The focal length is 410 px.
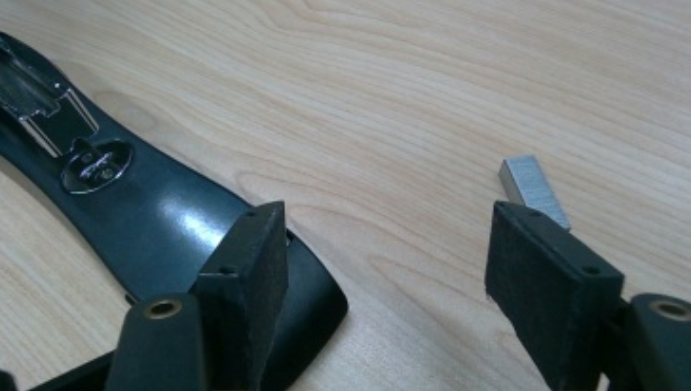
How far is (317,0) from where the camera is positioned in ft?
0.826

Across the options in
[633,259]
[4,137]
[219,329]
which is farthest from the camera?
[4,137]

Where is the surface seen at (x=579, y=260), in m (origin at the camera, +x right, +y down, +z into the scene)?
(0.040, 0.011, 0.070)

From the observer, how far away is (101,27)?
0.806 feet

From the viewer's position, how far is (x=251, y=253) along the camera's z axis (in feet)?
0.250

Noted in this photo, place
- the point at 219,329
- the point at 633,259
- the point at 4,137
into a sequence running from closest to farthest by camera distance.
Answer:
the point at 219,329 → the point at 633,259 → the point at 4,137

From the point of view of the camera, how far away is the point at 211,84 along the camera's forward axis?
21.1 centimetres

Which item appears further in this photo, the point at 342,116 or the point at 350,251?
the point at 342,116

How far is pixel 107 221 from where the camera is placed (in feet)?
0.482

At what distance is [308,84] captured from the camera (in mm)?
208

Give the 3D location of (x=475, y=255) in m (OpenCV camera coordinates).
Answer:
(0.047, 0.022, 0.148)

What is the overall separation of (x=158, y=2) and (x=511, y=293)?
26.8cm

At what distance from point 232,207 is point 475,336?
93 mm

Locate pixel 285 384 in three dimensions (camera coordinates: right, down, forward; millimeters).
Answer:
(-18, 56, 121)

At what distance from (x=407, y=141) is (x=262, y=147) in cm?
6.4

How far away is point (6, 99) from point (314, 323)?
5.25 inches

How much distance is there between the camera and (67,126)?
142 mm

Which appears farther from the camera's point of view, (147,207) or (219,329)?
(147,207)

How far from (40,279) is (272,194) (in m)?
0.089

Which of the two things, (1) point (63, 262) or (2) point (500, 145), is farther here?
(2) point (500, 145)

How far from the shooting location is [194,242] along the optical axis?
0.140 m

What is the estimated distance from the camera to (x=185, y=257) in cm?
13.7

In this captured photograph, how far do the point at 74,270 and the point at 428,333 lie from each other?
12.9 centimetres
